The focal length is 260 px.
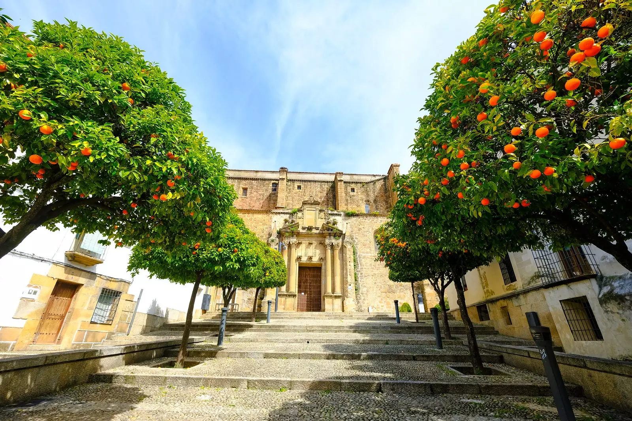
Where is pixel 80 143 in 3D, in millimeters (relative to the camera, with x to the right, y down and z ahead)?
(-2247, -643, 2525)

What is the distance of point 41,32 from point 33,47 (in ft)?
3.22

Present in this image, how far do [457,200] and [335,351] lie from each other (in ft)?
18.2

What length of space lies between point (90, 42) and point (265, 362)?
6786mm

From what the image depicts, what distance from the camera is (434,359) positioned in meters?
6.58

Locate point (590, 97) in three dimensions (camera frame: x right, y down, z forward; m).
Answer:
(2.59, -1.07, 2.49)

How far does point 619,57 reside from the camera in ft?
7.36

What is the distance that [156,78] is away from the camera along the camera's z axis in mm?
3646

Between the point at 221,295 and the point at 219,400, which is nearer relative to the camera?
the point at 219,400

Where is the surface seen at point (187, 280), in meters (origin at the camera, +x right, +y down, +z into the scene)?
(-3.92, 2.13, 8.03)

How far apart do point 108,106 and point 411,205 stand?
4224 millimetres

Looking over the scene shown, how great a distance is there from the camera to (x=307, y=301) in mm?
19016

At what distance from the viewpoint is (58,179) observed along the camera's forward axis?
3.36 m

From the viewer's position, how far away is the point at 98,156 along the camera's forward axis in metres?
2.59

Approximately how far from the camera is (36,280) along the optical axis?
316 inches

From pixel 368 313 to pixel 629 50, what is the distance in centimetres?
1442

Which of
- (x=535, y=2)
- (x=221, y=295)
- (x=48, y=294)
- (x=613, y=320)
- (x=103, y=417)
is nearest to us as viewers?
(x=535, y=2)

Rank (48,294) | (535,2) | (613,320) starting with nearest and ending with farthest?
(535,2) < (613,320) < (48,294)

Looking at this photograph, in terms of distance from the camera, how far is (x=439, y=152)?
3.18 m

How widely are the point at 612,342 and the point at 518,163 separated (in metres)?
6.70

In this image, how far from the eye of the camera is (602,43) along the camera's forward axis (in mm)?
2186

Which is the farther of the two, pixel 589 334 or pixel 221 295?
pixel 221 295

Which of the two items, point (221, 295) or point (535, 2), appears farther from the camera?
point (221, 295)
